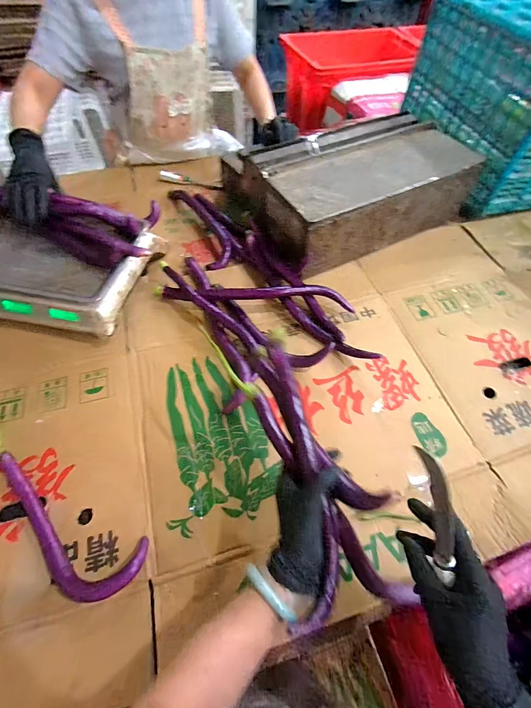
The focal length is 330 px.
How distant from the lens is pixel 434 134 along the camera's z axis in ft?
2.60

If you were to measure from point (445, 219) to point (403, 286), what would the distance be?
10.90 inches

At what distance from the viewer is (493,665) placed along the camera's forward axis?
0.26 metres

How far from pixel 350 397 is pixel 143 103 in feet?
2.96

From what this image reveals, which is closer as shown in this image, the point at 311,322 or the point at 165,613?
the point at 165,613

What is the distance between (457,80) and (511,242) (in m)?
0.44

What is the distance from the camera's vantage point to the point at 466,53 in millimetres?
815

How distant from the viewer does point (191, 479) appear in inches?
20.20

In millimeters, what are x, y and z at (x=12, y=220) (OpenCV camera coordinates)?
(-485, -254, 623)

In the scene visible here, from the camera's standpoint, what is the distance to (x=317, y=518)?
0.36 meters

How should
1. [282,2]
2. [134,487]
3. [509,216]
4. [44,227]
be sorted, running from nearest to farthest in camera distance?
[134,487], [44,227], [509,216], [282,2]

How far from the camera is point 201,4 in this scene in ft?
2.56

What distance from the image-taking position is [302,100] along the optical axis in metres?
1.50

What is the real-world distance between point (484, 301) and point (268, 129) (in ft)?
2.28

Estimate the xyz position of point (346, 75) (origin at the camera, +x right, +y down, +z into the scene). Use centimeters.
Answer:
(35.6, -122.0, 142.5)

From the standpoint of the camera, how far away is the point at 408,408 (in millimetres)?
580

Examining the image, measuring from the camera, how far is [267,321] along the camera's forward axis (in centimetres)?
67.1

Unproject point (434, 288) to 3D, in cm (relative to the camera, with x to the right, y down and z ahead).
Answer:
(38.4, -14.9, 74.1)

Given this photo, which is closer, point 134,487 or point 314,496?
point 314,496

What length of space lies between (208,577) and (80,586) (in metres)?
0.16

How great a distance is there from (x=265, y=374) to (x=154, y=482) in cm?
25.0

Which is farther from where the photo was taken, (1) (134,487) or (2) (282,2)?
(2) (282,2)

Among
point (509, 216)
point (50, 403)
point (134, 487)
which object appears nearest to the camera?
point (134, 487)
